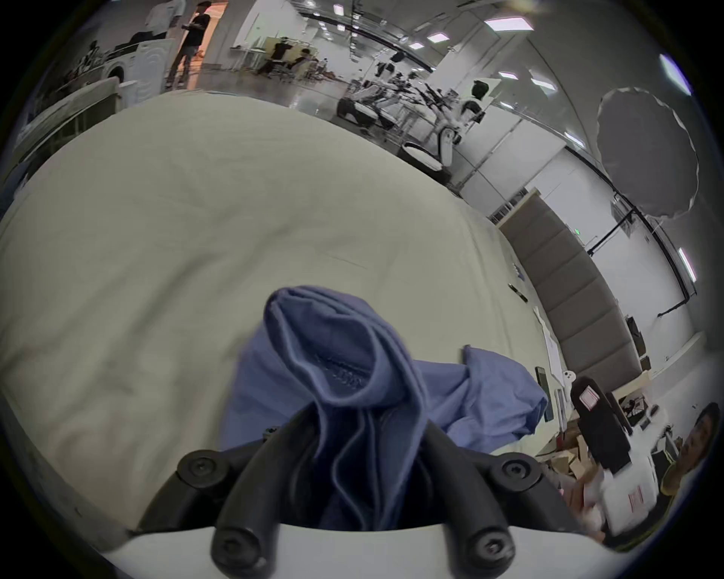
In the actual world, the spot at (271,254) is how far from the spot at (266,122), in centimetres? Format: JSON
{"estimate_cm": 53.6}
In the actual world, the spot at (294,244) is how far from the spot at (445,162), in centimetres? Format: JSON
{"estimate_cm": 267.9}
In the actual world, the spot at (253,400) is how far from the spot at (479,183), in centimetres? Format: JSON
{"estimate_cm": 356.9}
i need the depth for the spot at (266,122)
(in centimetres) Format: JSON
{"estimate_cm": 46.3}
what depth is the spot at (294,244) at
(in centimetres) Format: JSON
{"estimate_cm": 26.3}
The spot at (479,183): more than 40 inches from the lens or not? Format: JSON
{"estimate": true}
